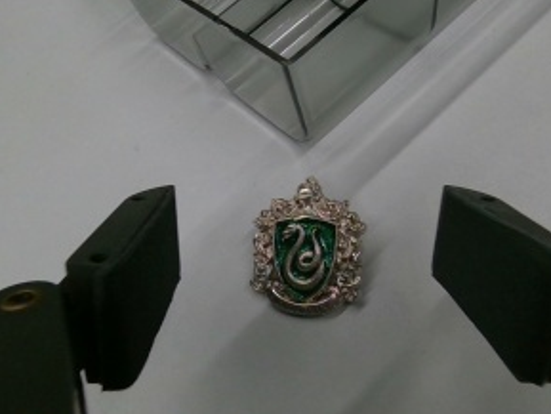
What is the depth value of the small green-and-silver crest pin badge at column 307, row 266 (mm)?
Approx. 120 mm
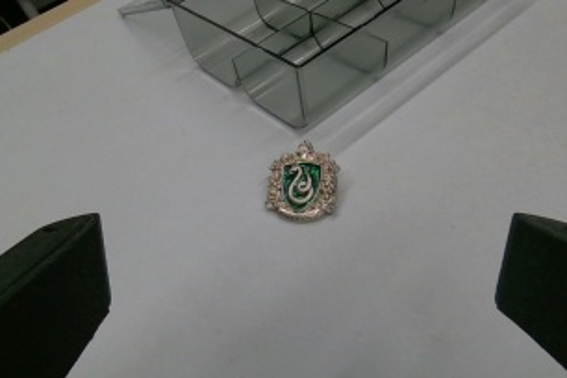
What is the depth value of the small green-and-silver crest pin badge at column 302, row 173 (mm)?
Approx. 191 mm
